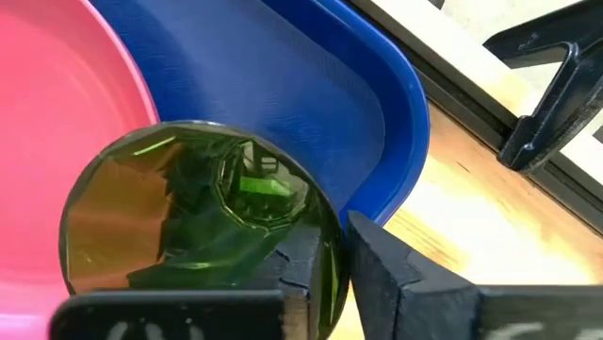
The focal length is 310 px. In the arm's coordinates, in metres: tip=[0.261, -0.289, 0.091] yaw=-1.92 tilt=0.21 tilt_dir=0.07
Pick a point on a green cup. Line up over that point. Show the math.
Green cup: at (188, 227)
Going straight down, the gripper lands at: (337, 222)
Gap right in the picture ≈ -0.054 m
Gap up in the picture ≈ -0.003 m
Picture right, in the arm's axes = (cos(yaw), sin(yaw)) = (cos(-1.92), sin(-1.92)) = (-0.342, -0.940)
Picture up, in the arm's axes = (-sin(yaw), cos(yaw)) = (0.940, -0.342)
Move = gap right × picture right + gap up × picture up = -0.054 × (-0.342, -0.940) + (-0.003) × (0.940, -0.342) = (0.016, 0.052) m
New position = tip + move = (0.261, -0.289) + (0.016, 0.052) = (0.277, -0.237) m
Distance to move = √(0.016² + 0.052²) = 0.054 m
Lined up already (within 0.02 m)? 0.054 ≥ 0.02, so no
